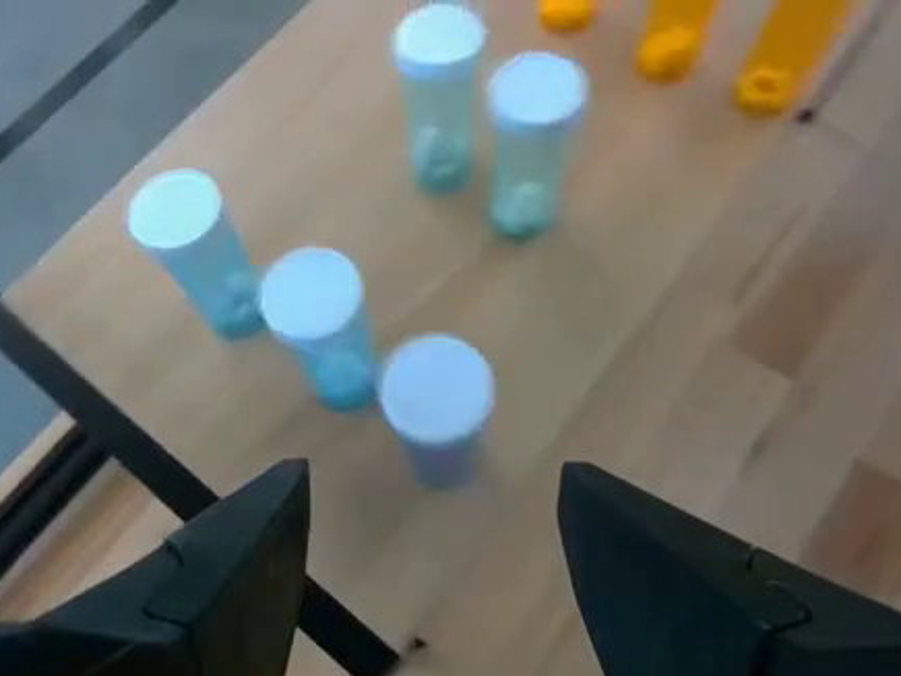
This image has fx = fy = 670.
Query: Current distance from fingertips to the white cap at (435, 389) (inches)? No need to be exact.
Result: 2 inches, roughly.
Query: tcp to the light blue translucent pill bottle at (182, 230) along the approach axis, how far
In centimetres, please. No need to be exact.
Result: The light blue translucent pill bottle at (182, 230): 9 centimetres.
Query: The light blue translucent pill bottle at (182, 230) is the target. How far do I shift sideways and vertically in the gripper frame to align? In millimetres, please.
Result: To line the gripper up with the light blue translucent pill bottle at (182, 230) in its own frame, it should move 66 millimetres left and 31 millimetres up.
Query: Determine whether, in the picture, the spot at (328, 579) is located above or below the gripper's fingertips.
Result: The spot at (328, 579) appears below the gripper's fingertips in the picture.
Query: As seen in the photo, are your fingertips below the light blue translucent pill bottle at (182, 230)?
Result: Yes.
